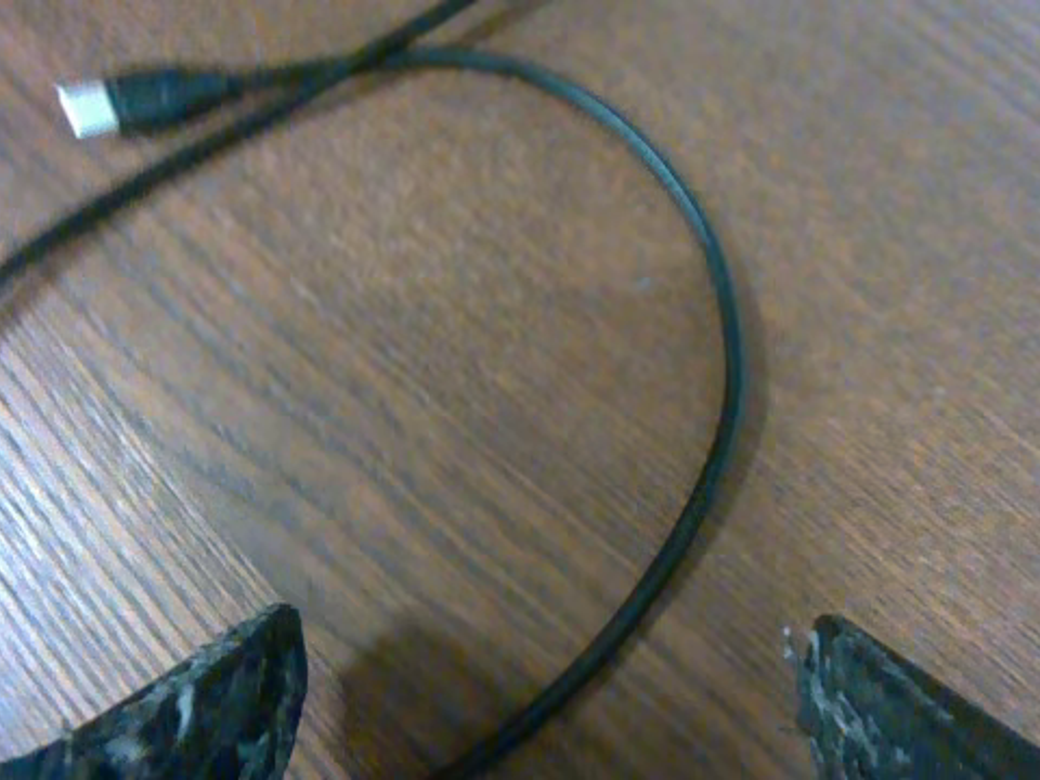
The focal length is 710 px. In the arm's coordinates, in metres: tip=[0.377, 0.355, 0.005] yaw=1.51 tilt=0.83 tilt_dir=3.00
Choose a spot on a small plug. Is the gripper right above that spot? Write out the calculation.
Small plug: pixel (141, 100)
Where the gripper would land: (552, 651)
Gap right in the image ≈ -0.081 m
Gap up in the image ≈ 0.097 m
Image right, in the arm's axes = (cos(yaw), sin(yaw)) = (cos(1.51), sin(1.51)) = (0.061, 0.998)
Image up, in the arm's axes = (-sin(yaw), cos(yaw)) = (-0.998, 0.061)
Move = gap right × image right + gap up × image up = -0.081 × (0.061, 0.998) + 0.097 × (-0.998, 0.061) = (-0.102, -0.075) m
New position = tip + move = (0.377, 0.355) + (-0.102, -0.075) = (0.275, 0.280) m
Length of the move = √((-0.102)² + (-0.075)²) = 0.127 m
Lined up (within 0.02 m)? 0.127 ≥ 0.02, so no
